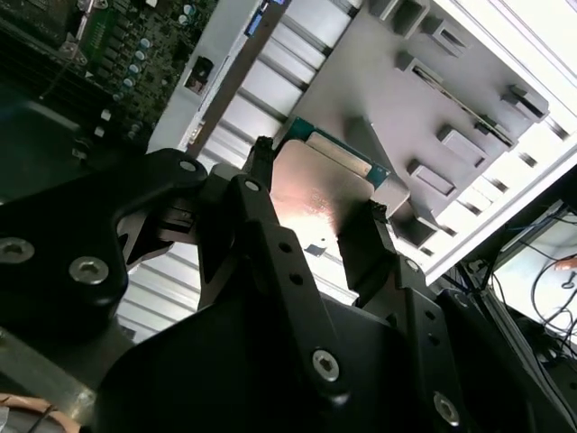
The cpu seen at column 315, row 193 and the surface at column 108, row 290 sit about 3.8 inches from each other.
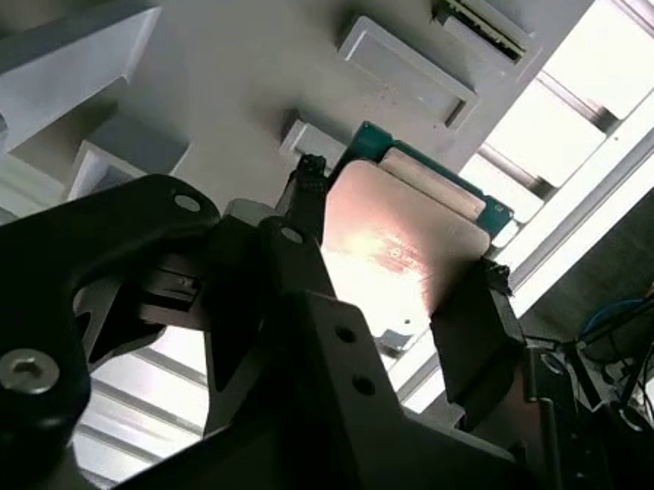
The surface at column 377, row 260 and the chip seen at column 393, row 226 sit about 0.4 inches from each other.
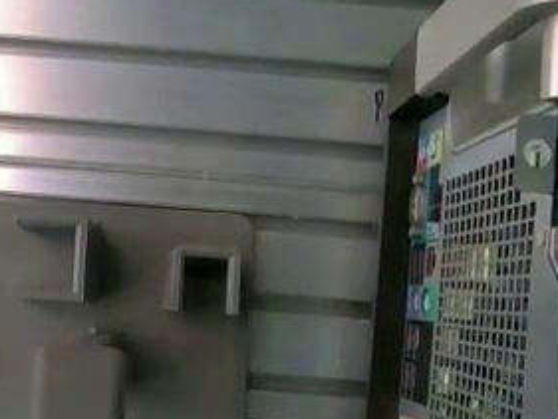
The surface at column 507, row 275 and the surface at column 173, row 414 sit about 7.0 inches from each other.
